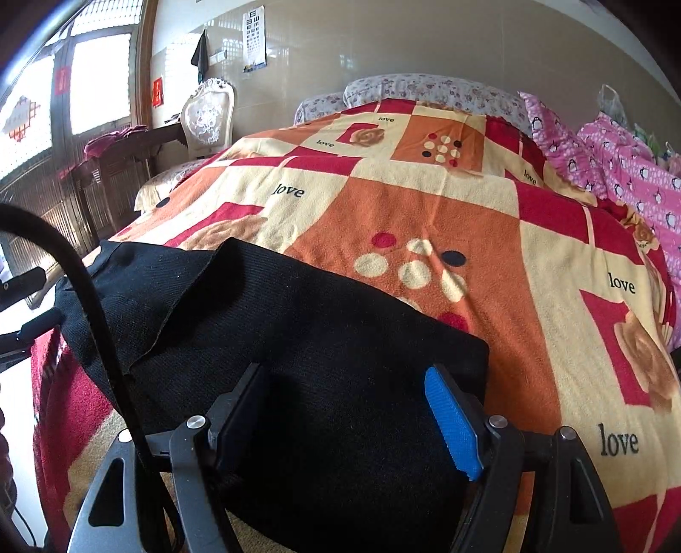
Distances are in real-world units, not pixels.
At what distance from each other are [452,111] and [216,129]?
135.3cm

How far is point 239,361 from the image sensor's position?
0.365 ft

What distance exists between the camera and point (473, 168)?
1.979 ft

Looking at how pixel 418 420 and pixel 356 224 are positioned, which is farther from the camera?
pixel 356 224

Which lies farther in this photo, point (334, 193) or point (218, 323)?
point (334, 193)

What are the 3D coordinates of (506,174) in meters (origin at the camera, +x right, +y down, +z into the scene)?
(0.497, -0.384, 0.613)

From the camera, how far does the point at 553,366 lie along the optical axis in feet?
0.450

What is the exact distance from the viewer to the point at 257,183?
0.380 m

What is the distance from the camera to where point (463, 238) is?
27.0cm

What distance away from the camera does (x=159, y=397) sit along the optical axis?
9.6cm

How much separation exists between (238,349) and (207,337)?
22mm

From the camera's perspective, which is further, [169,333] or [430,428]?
[169,333]

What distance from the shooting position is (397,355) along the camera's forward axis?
11.6 cm

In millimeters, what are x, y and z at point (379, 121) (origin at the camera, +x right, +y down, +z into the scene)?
(121, -608, 729)

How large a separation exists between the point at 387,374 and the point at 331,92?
1.563m

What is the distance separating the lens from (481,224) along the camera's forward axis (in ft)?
0.925

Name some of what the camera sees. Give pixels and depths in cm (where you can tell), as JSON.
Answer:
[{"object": "patterned blanket", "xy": [426, 213], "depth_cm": 30.1}, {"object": "black cable", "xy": [98, 315]}, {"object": "white chair", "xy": [209, 117], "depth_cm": 117.6}]

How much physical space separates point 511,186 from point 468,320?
10.71 inches
